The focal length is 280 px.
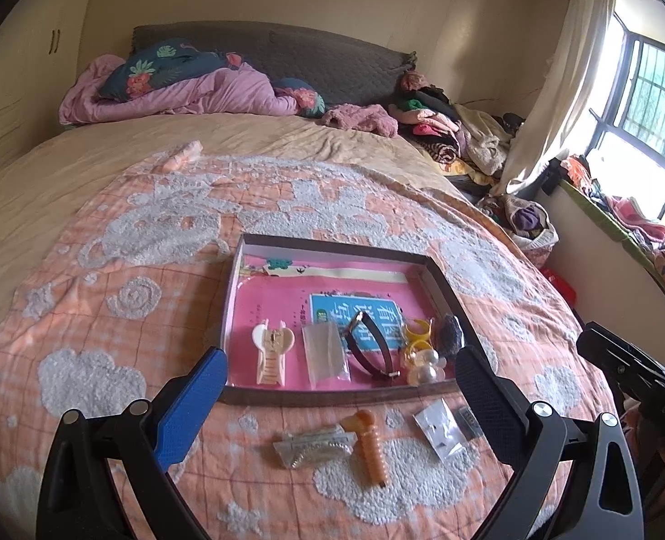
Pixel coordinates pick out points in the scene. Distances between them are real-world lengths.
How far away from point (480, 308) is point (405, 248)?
0.182 m

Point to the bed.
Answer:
(45, 175)

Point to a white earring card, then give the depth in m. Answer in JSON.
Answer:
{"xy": [440, 429], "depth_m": 0.246}

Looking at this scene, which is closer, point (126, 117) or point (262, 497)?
point (262, 497)

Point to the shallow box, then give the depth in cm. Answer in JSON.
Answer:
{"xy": [340, 393], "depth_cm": 23.3}

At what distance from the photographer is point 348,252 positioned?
0.419 m

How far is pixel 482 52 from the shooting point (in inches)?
62.30

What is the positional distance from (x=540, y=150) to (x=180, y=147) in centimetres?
188.5

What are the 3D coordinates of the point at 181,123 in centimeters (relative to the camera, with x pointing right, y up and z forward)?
(-64.3, 62.3, 94.6)

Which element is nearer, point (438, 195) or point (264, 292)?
point (264, 292)

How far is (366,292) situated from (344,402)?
0.567 feet

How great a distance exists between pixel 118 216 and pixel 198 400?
18.93 inches

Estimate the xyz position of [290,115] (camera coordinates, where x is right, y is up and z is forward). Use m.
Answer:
(-0.231, 0.831, 1.336)

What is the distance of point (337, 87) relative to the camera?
1.655 metres

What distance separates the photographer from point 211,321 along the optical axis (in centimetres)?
29.3

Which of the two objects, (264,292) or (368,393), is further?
(264,292)

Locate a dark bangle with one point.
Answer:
[371,352]

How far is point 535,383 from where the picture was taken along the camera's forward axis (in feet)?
1.036

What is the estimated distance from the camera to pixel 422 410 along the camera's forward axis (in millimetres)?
268

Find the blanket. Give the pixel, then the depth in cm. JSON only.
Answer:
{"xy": [113, 348], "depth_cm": 22.6}

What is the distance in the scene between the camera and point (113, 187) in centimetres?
45.4

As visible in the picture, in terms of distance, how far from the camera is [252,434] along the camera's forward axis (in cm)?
21.1

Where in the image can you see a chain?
[315,448]
